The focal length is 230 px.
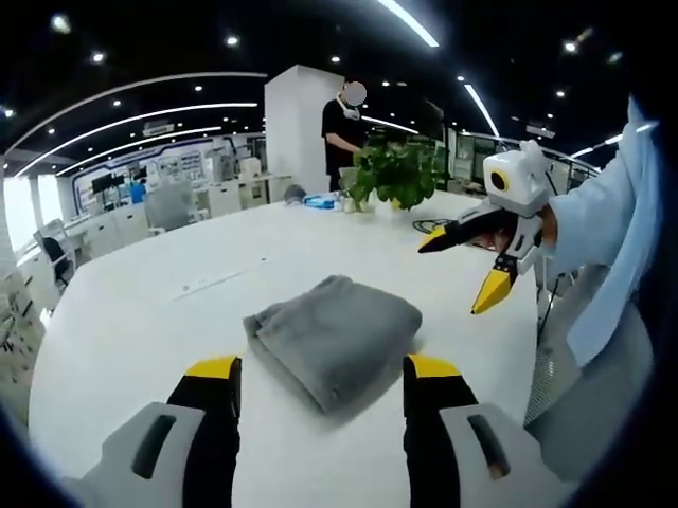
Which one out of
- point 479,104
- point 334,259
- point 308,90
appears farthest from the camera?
point 479,104

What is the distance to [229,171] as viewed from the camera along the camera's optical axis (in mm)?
3331

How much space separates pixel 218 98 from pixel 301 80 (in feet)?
7.875

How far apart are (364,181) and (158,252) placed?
774 millimetres

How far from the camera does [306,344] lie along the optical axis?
23.8 cm

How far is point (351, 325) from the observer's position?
0.856 feet

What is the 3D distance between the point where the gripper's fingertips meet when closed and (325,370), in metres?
0.094

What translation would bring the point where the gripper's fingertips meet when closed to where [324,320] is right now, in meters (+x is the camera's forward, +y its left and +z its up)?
(0.152, 0.008, -0.027)

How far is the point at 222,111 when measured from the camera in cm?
443.3

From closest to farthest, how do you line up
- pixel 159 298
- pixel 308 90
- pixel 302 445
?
pixel 302 445, pixel 159 298, pixel 308 90

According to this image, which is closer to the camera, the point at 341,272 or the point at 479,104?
the point at 341,272

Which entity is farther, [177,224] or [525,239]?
[177,224]

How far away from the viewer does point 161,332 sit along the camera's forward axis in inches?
11.16

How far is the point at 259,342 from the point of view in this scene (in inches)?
11.39

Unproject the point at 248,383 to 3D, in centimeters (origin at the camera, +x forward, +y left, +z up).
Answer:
(22.5, 10.0, -14.9)

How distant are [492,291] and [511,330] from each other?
22.2 centimetres

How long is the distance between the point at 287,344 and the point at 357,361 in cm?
8.4

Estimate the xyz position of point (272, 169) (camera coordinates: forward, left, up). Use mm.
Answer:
(3751, 1084, 1604)

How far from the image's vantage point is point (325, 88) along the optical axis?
2998mm

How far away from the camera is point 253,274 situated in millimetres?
469

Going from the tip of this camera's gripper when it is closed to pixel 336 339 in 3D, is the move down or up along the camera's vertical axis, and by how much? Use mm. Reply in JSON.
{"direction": "down", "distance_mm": 39}

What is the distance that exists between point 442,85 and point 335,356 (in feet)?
17.276

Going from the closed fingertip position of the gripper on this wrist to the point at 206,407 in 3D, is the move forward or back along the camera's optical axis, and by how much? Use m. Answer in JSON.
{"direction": "back", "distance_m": 0.066}

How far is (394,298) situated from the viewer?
29.6 centimetres

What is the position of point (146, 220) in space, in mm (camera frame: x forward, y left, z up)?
(1779, 1998, 408)

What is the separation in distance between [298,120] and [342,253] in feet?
10.635
